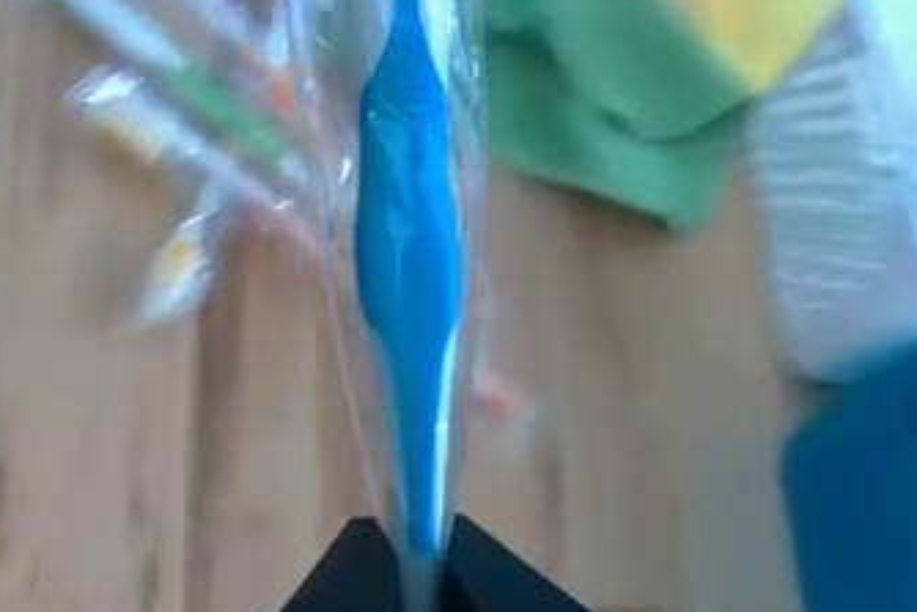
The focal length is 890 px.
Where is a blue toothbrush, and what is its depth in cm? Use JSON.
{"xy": [410, 234], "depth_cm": 10.0}
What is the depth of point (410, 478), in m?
0.098
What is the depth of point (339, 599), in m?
0.080
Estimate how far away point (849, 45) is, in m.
0.314
